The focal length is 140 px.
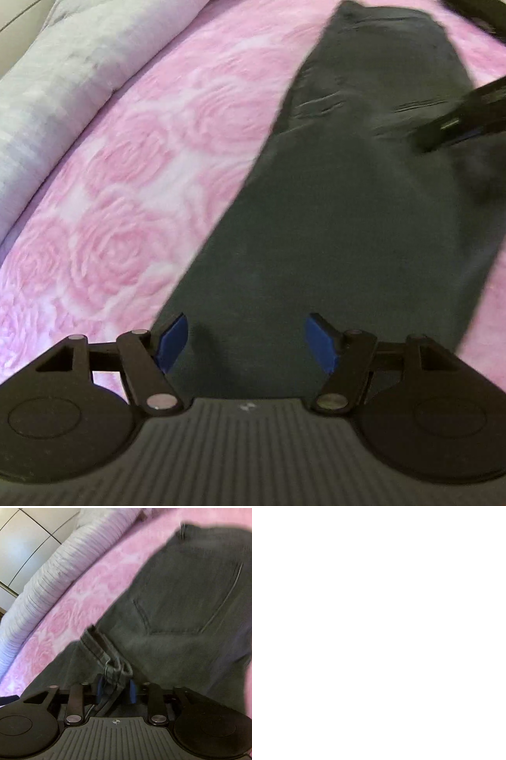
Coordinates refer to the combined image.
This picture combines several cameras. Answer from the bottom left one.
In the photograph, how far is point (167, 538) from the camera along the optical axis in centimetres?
31.1

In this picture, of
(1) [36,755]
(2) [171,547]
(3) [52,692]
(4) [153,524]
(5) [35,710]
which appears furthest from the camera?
(4) [153,524]

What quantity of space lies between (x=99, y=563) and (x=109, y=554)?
4.8 cm

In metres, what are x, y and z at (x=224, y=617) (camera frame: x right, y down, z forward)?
(0.132, -0.024, 0.157)

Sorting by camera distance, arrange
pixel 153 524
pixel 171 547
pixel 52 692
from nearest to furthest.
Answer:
1. pixel 52 692
2. pixel 171 547
3. pixel 153 524

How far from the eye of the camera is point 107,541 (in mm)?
418

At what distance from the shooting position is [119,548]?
0.396 meters

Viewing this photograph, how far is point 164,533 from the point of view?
0.329 meters

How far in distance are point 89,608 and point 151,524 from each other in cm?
39.7

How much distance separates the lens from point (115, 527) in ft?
1.323

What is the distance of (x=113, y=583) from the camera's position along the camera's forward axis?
30.8 centimetres

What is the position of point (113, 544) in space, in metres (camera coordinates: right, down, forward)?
(-0.037, -0.319, 0.435)

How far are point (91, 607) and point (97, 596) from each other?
3.1cm

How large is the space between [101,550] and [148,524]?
0.671 feet

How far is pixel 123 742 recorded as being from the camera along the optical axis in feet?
0.139

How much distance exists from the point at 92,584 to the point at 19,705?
0.346 m

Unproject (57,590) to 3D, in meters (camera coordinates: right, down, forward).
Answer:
(-0.224, -0.149, 0.417)

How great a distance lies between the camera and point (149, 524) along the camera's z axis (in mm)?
407

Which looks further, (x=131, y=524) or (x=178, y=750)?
(x=131, y=524)

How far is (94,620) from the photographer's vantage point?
0.281 metres

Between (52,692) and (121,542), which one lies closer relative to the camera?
(52,692)

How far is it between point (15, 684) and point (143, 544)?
598 millimetres

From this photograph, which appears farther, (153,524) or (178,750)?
(153,524)
